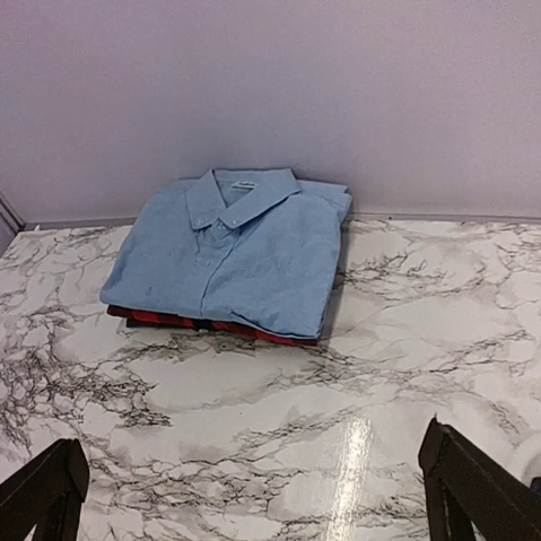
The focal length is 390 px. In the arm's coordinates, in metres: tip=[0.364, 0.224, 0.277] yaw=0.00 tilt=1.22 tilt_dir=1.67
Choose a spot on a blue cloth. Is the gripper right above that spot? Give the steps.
Blue cloth: pixel (225, 245)
Where the gripper would land: (323, 530)
Error right in the image ~ -0.072 m
Error up in the image ~ 0.302 m
Image right, in the arm's axes = (cos(yaw), sin(yaw)) = (cos(0.00), sin(0.00)) = (1.000, 0.000)
Image up, in the arm's axes = (-sin(yaw), cos(yaw)) = (0.000, 1.000)
Move = error right * image right + error up * image up = -0.072 * (1.000, 0.000) + 0.302 * (0.000, 1.000) = (-0.072, 0.302) m
New position = tip + move = (0.364, 0.224) + (-0.072, 0.302) = (0.292, 0.526) m
Length of the move = sqrt((-0.072)**2 + 0.302**2) = 0.310 m
Lined up (within 0.02 m)? 0.310 >= 0.02, so no
